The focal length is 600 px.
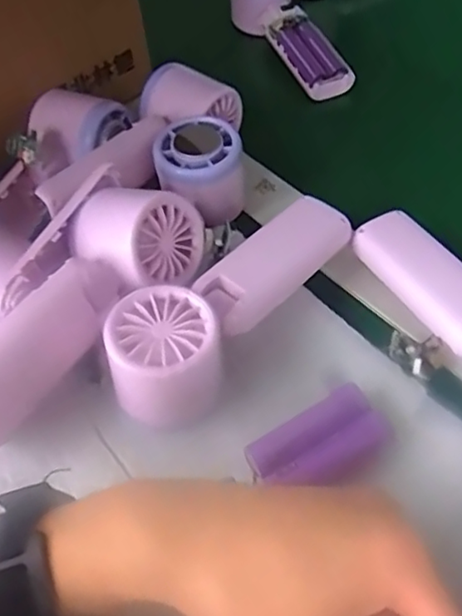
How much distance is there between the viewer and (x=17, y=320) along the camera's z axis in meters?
0.284

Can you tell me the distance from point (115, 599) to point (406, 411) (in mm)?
178

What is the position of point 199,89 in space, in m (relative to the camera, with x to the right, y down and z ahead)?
(-0.021, -0.150, 0.417)

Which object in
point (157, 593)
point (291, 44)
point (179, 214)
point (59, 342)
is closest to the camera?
point (157, 593)

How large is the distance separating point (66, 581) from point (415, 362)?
0.201 m

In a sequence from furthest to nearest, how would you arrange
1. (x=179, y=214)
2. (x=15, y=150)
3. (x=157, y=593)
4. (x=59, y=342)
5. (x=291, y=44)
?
(x=291, y=44), (x=15, y=150), (x=179, y=214), (x=59, y=342), (x=157, y=593)

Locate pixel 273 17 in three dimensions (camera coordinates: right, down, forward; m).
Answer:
(0.037, -0.253, 0.527)

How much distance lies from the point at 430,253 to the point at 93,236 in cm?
19.4

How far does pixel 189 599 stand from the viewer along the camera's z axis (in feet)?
0.640

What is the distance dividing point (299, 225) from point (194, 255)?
64 mm

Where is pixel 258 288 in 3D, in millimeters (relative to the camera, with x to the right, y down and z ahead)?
(15, -10, 323)

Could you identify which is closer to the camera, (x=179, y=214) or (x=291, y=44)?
(x=179, y=214)

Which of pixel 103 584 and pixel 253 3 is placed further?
pixel 253 3

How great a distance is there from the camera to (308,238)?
0.347 m

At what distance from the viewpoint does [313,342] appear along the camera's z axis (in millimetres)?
333

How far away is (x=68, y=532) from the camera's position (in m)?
0.210

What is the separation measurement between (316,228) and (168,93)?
15.4 cm

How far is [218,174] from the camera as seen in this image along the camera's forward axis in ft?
1.222

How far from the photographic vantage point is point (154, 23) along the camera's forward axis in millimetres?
693

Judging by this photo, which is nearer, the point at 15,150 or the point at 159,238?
the point at 159,238

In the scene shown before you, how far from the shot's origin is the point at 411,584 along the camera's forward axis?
197mm

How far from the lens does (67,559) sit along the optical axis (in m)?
0.201
